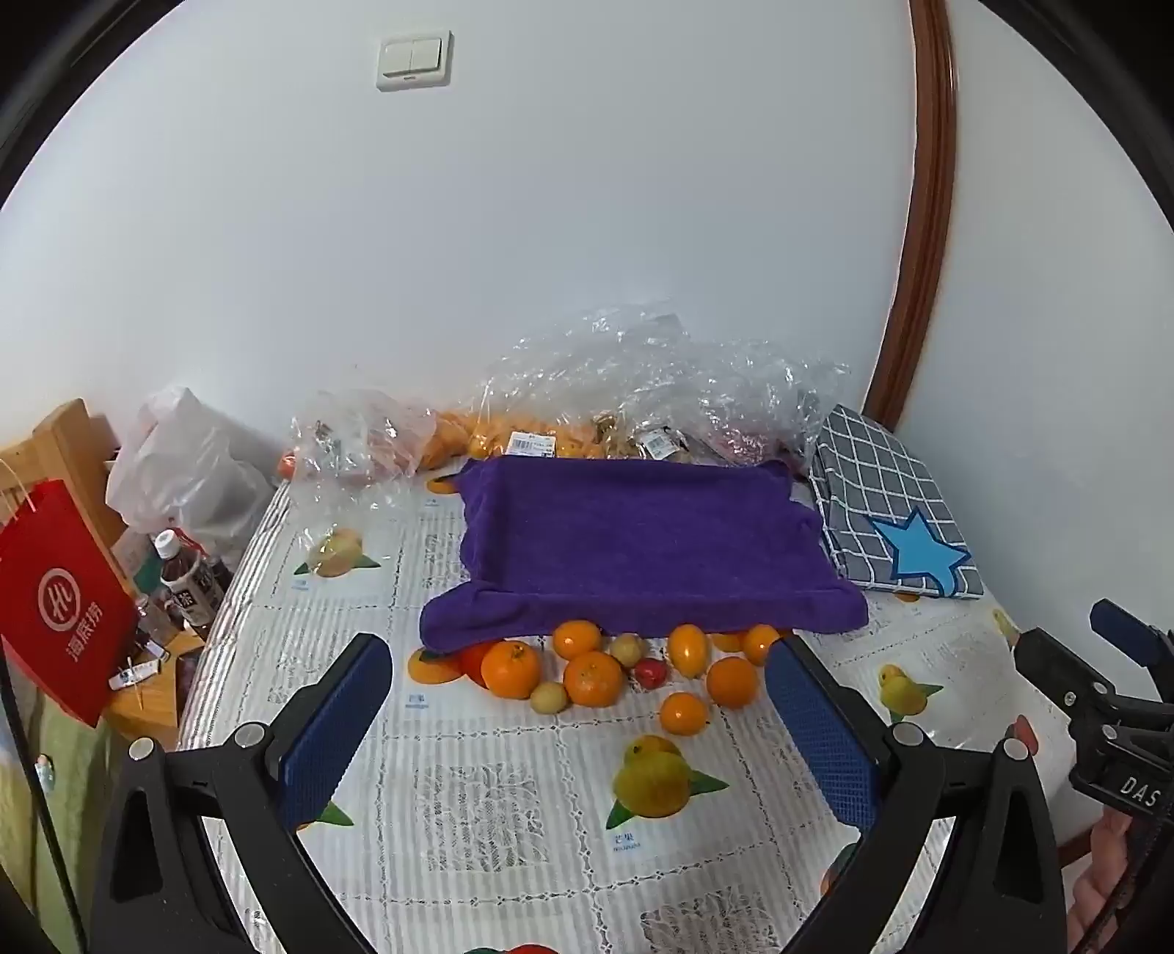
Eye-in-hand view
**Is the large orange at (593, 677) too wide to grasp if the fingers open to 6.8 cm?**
Nope.

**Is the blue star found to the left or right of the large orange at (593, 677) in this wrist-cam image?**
right

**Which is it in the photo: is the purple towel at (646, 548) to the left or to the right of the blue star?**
left

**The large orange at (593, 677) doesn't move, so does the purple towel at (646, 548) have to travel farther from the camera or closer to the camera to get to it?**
closer

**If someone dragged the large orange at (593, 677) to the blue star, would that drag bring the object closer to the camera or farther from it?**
farther

